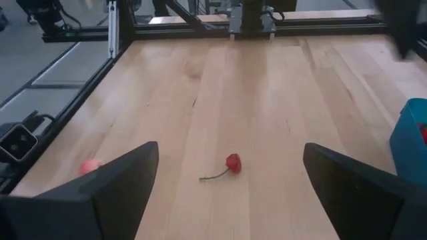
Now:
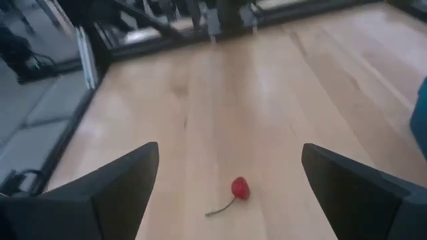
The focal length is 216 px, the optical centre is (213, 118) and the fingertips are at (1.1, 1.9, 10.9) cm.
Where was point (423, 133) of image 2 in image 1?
[397, 146]
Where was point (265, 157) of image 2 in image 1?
[259, 143]
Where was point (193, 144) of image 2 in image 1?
[197, 121]
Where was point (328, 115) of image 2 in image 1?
[321, 119]
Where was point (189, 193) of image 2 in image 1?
[187, 159]
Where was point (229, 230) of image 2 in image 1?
[217, 194]
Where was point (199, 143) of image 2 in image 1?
[204, 121]
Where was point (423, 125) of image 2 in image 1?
[400, 141]
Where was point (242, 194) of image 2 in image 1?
[234, 167]
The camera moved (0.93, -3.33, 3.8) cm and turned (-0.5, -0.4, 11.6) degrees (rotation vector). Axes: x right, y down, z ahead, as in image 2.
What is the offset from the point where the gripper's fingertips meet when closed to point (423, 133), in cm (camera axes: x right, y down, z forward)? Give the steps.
Same point in image 1: (397, 146)
Lens distortion: small
With the camera's turn undone = (397, 146) rotated by (0.5, 0.4, -11.6) degrees = (401, 106)
Shift in y = 106 - 133 = -27 px
Pixels from centre = 106 - 118 = -12 px
Depth = (focal length * move down - pixels from centre * move ahead) / shift = (216 * (-3.33) - (-12) * 3.8) / (-27) = (-719.28 - (-45.6)) / (-27) = -673.68 / (-27) = 25.0 cm
Right of the camera ~ 24.7 cm
Down from the camera ~ 1.7 cm
From the fingertips = (right, down, depth) - fingertips = (24.7, 1.7, 25.0) - (1.1, 1.9, 10.9) = (23.6, -0.2, 14.1) cm
Between the fingers? no
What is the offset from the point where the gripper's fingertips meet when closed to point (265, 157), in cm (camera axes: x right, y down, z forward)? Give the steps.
Same point in image 1: (259, 143)
Lens distortion: small
With the camera's turn undone = (259, 143) rotated by (0.5, 0.4, -11.6) degrees = (264, 131)
Shift in y = 131 - 157 = -26 px
Pixels from centre = 131 - 118 = 13 px
Depth = (focal length * move down - pixels from centre * move ahead) / shift = (216 * (-3.33) - 13 * 3.8) / (-26) = (-719.28 - 49.4) / (-26) = -768.68 / (-26) = 29.6 cm
Right of the camera = (x - centre x) * depth / focal length = (265 - 213) * 29.6 / 216 = 7.1 cm
Down from the camera = (y - centre y) * depth / focal length = (157 - 118) * 29.6 / 216 = 5.3 cm
From the fingertips = (right, down, depth) - fingertips = (7.1, 5.3, 29.6) - (1.1, 1.9, 10.9) = (6.0, 3.4, 18.7) cm
Between the fingers? no
